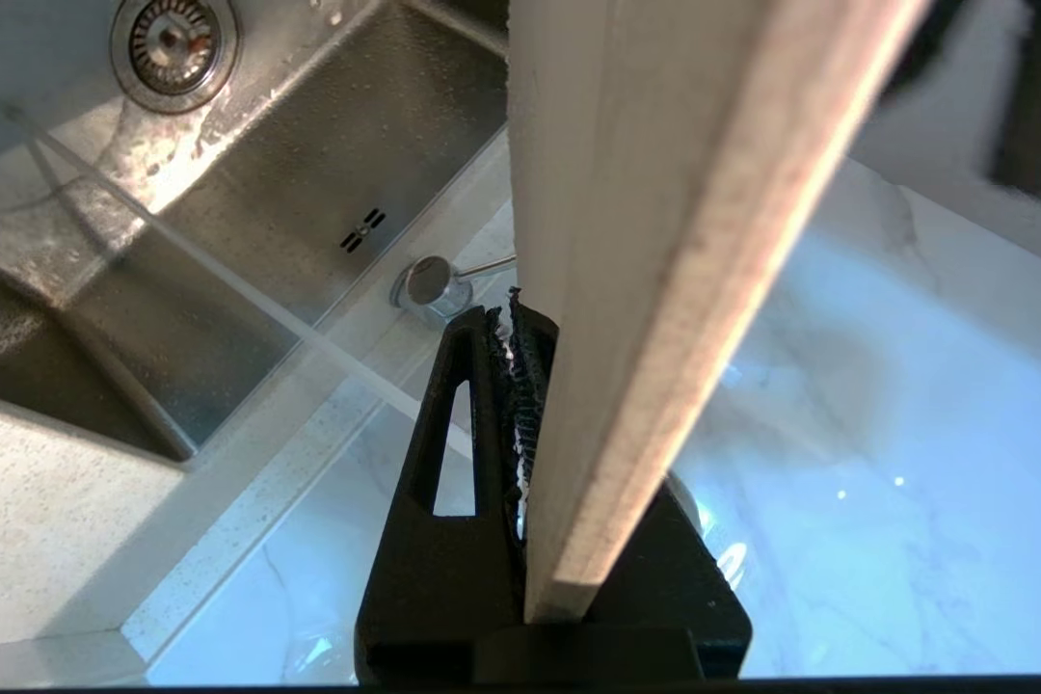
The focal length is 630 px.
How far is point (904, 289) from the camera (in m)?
0.608
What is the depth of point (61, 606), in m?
0.457
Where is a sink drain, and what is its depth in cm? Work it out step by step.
Location: (173, 35)
Edges: (112, 56), (234, 56)
Span in pixels = 234 - 112 = 122 px
Actual span ≈ 10.4 cm
Depth = focal length · actual span / span in pixels = 630 · 10.4 / 122 = 53.7 cm
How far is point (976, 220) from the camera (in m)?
0.623
